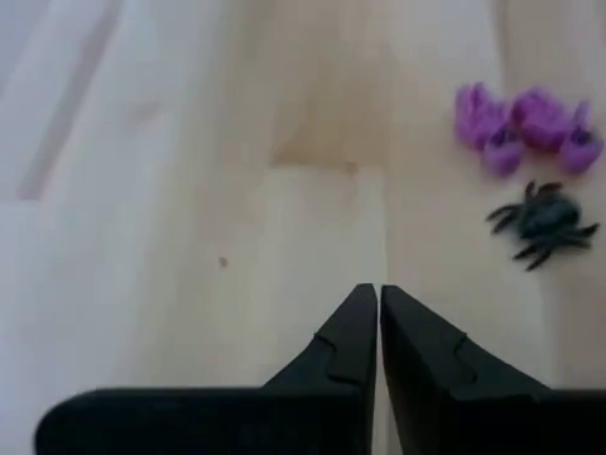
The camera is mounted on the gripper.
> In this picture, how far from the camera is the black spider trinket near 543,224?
Close to 122 millimeters.
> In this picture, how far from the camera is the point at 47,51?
Close to 206 millimeters.
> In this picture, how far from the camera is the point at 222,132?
Close to 165 millimeters.
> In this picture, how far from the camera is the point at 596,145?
Close to 122 millimeters.
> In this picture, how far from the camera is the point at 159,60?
Close to 191 millimeters.
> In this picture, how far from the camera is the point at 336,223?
Close to 137 millimeters.
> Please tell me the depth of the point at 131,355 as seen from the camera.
The camera is 128 millimeters from the point at 131,355.
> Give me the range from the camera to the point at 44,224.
That's 158 millimeters.
